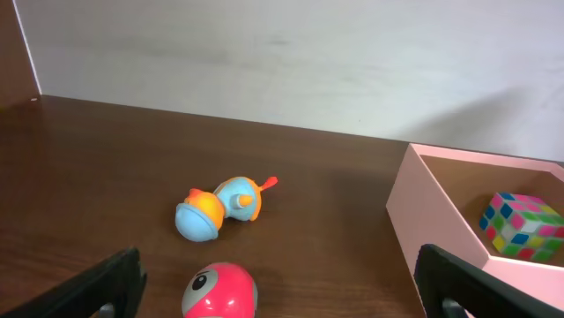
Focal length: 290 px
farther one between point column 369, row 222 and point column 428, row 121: point column 428, row 121
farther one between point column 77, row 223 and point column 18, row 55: point column 18, row 55
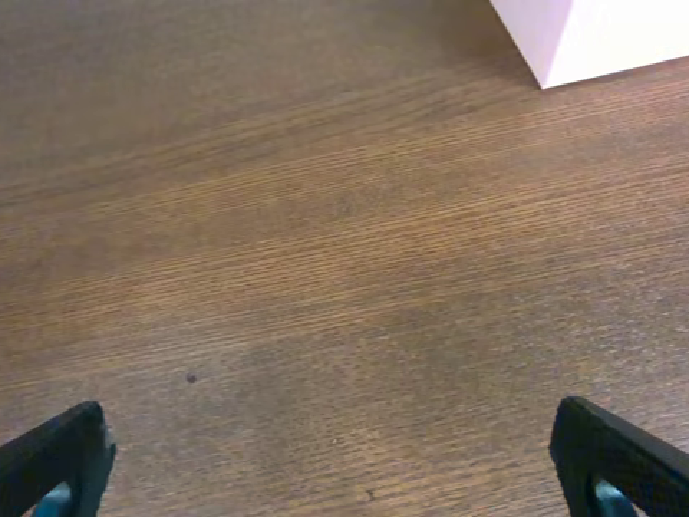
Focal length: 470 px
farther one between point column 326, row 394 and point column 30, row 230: point column 30, row 230
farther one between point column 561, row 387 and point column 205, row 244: point column 205, row 244
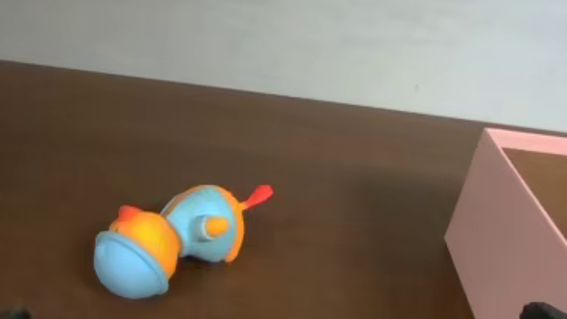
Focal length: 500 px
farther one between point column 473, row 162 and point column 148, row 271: point column 473, row 162
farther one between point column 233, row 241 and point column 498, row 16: point column 498, row 16
